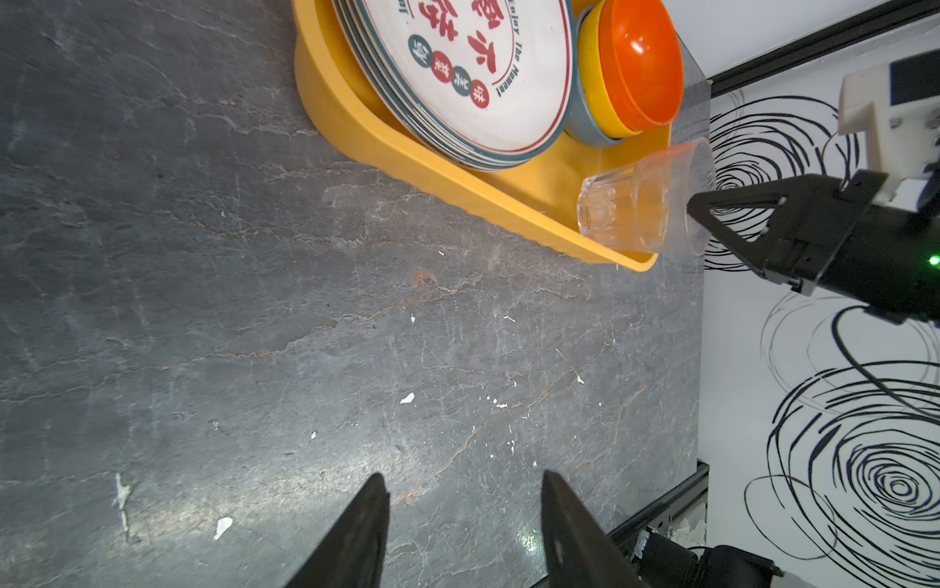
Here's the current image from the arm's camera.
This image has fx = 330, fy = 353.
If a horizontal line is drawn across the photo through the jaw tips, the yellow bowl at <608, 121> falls above it.
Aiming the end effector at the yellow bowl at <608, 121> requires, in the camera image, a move up.
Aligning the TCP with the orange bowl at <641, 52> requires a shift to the right.
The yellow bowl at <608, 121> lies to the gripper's right.
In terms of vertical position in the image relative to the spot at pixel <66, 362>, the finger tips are further down.
